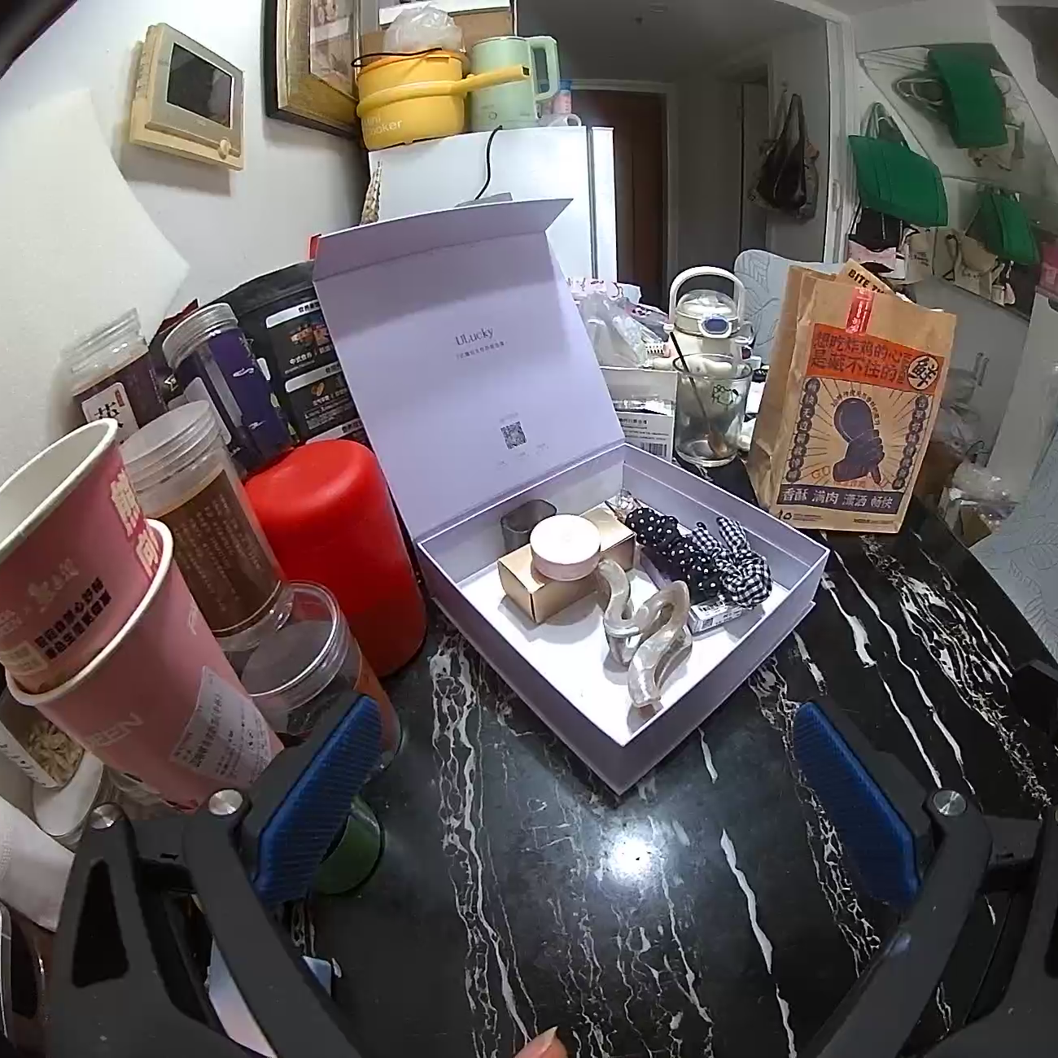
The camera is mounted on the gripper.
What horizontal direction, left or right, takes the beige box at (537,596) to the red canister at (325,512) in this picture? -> left
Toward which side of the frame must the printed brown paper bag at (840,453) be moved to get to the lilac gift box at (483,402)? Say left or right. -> left
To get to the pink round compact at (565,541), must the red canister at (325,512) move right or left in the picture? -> right
